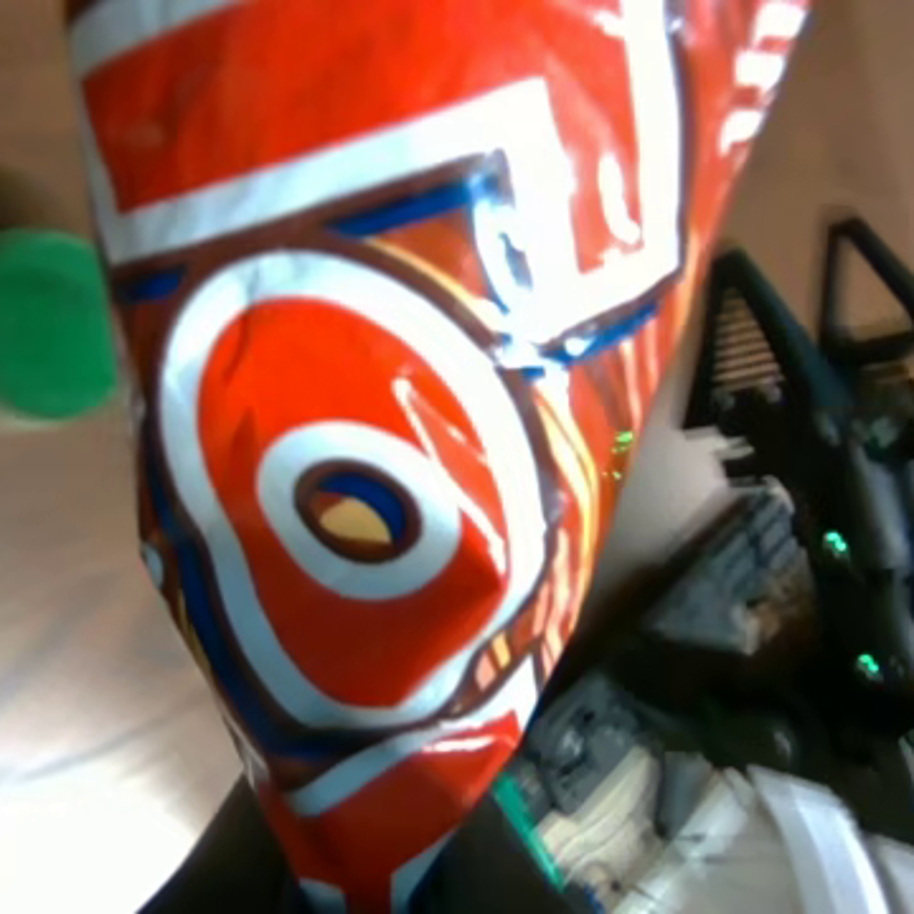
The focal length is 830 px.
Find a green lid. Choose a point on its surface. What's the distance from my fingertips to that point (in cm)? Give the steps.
Where the fingertips would meet: pixel (338, 750), depth: about 9.5 cm
Green lid: pixel (21, 295), depth: about 27.8 cm
Forward = object depth - fingertip depth = 27.8 - 9.5 = 18.3 cm
Right of the fingertips: about -10.9 cm
Down from the fingertips: about -8.9 cm
Distance = sqrt(forward^2 + right^2 + down^2) = sqrt(18.3^2 + (-10.9)^2 + (-8.9)^2) = 23.1 cm
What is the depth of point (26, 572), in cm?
36.1
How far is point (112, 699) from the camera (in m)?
0.38
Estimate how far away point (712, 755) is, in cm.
46.1
